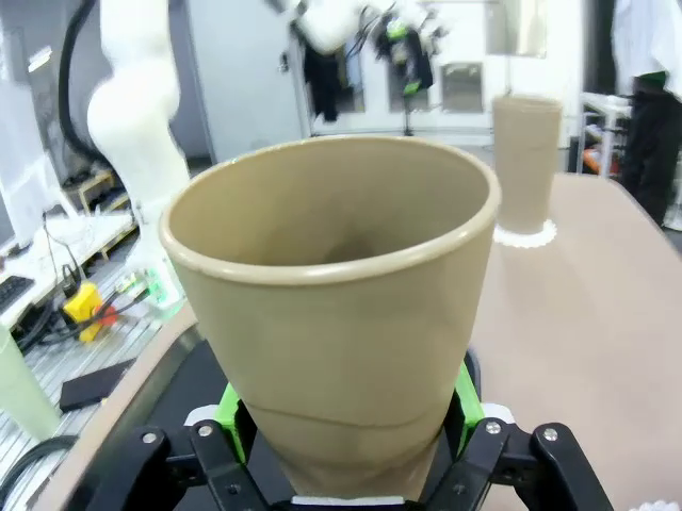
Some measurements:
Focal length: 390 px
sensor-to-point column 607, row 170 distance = 7.0 ft.
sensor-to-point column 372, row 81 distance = 11.5 ft.
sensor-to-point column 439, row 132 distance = 11.8 ft.
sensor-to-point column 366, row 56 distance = 11.1 ft.
